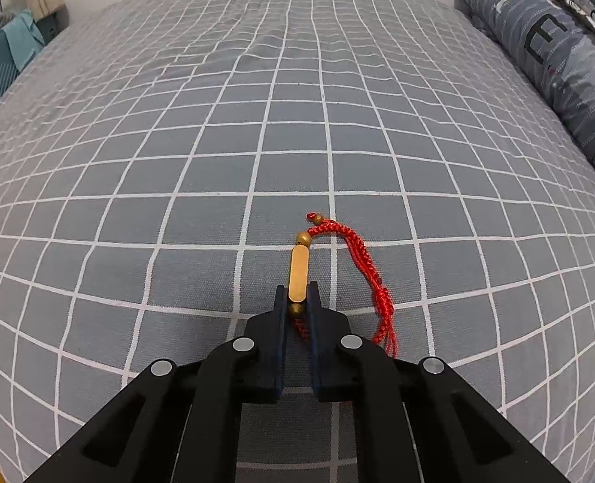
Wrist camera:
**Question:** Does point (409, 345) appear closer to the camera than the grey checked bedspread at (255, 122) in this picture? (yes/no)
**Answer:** yes

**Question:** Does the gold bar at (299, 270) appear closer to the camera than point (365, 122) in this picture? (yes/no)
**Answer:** yes

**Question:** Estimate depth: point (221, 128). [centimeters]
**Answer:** It's 18.9 centimeters away.

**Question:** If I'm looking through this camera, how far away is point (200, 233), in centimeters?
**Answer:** Roughly 14.0 centimeters from the viewpoint.

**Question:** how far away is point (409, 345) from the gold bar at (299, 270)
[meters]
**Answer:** roughly 0.066 meters

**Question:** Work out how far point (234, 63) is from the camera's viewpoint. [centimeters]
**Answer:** Maybe 25.5 centimeters.

